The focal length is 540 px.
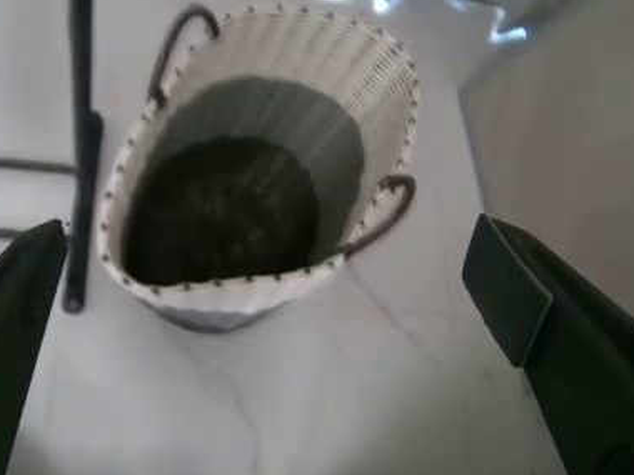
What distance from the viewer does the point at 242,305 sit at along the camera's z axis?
0.711 metres

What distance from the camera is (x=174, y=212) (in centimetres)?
101.6

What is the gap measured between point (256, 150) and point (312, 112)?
14.5 cm

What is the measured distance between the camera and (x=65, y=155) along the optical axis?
1.008 metres

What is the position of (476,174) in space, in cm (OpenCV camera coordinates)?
(38.0, -15.4, 140.1)

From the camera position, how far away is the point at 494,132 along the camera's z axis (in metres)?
1.371

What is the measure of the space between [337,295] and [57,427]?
58.7 cm

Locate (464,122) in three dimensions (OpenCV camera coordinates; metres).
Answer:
(0.366, -0.292, 1.454)

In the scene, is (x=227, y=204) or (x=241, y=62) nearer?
(x=241, y=62)

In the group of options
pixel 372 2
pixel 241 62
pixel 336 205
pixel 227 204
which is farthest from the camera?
pixel 372 2

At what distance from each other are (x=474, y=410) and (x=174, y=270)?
0.679 meters

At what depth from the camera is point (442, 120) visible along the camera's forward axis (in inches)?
56.11

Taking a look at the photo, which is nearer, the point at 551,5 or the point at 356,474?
the point at 356,474

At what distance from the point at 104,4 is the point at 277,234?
0.655m

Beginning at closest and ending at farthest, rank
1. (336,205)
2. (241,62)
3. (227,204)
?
(241,62) → (336,205) → (227,204)

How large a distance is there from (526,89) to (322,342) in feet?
2.418

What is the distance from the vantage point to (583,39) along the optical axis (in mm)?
1190

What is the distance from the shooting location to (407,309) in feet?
3.889

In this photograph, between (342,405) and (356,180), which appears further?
(342,405)

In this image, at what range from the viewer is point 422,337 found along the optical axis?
1177 millimetres

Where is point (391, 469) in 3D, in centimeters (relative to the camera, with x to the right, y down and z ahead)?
(13.8, 44.3, 105.7)

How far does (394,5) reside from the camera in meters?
1.492

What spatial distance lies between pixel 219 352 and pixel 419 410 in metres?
0.424
